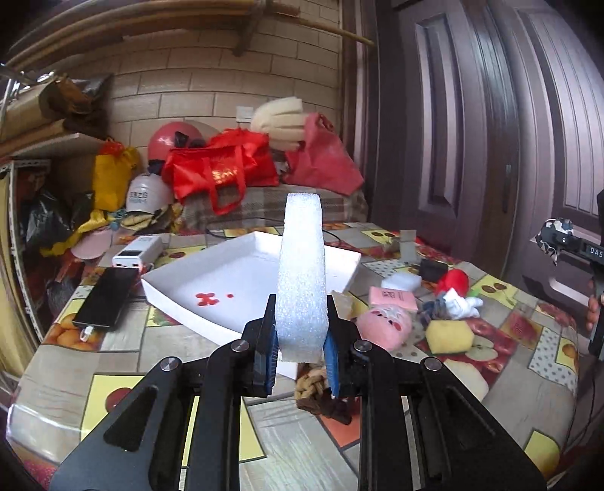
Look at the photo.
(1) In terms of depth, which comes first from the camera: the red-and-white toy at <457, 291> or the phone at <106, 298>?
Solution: the phone
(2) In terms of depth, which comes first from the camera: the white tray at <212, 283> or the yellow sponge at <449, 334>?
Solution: the yellow sponge
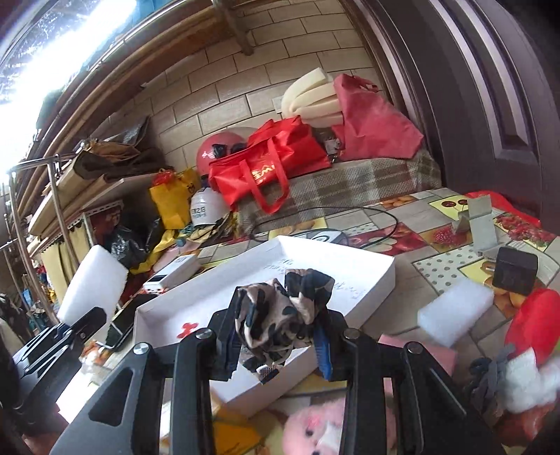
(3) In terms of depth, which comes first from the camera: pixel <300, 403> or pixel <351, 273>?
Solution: pixel <300, 403>
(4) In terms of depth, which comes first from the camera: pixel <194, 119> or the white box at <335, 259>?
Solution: the white box at <335, 259>
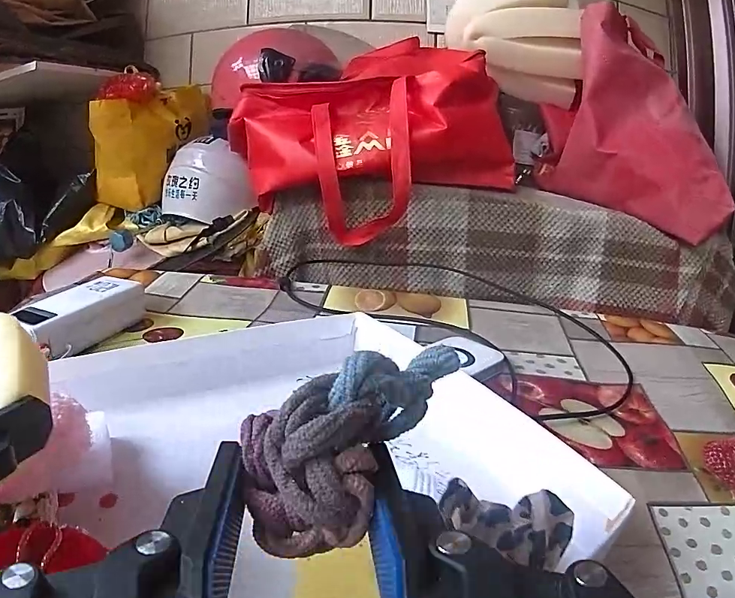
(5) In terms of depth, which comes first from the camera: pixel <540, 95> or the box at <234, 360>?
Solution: the box at <234, 360>
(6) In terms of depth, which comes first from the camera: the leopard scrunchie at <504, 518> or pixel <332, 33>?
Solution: the leopard scrunchie at <504, 518>
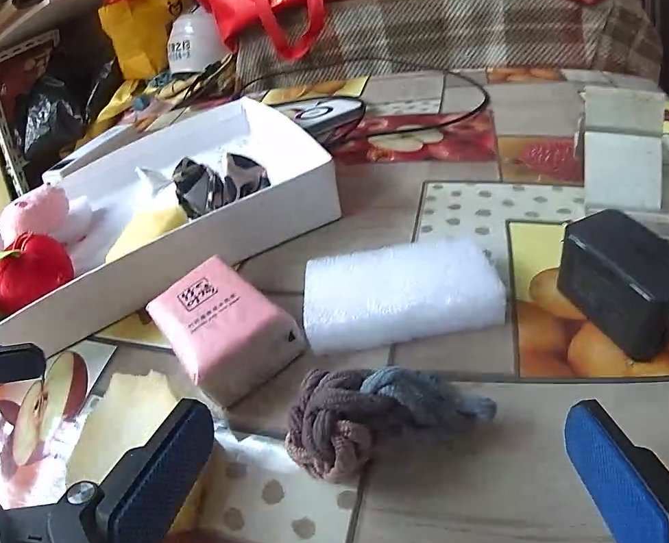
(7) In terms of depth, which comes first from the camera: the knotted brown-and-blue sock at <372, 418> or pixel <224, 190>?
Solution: the knotted brown-and-blue sock at <372, 418>
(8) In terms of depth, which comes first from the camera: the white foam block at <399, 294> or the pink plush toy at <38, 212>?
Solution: the white foam block
